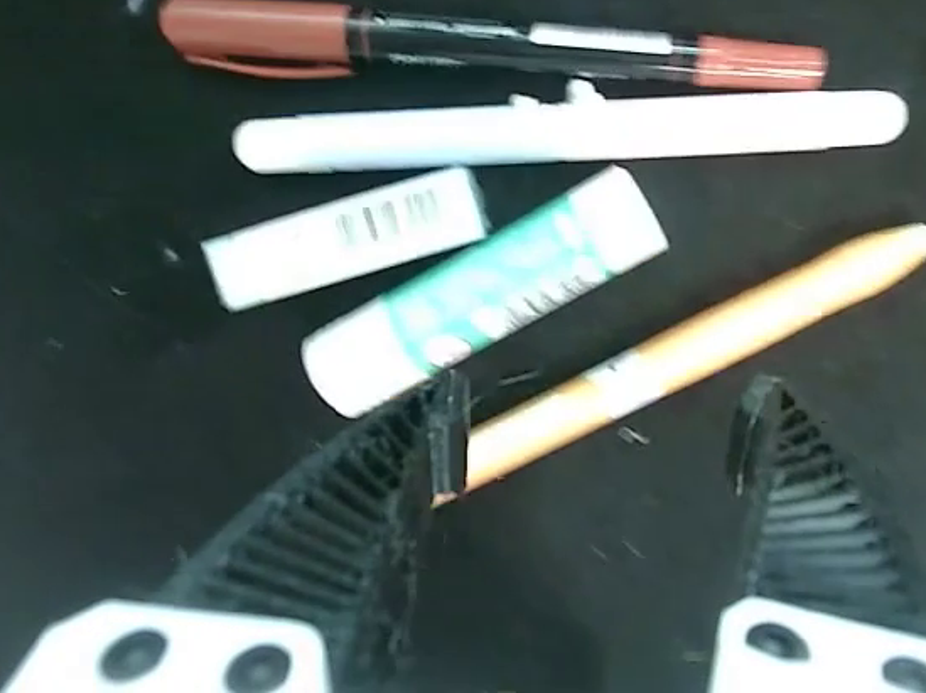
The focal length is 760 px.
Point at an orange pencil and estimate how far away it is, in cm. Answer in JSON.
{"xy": [717, 329], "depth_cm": 17.6}
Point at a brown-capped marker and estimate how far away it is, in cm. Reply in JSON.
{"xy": [466, 39], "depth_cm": 16.8}
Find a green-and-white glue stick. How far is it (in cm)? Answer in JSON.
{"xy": [489, 290], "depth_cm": 17.1}
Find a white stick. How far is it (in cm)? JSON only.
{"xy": [569, 132], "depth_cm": 16.7}
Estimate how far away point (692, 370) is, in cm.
17.7
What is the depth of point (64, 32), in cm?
17.9
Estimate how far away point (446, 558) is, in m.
0.194
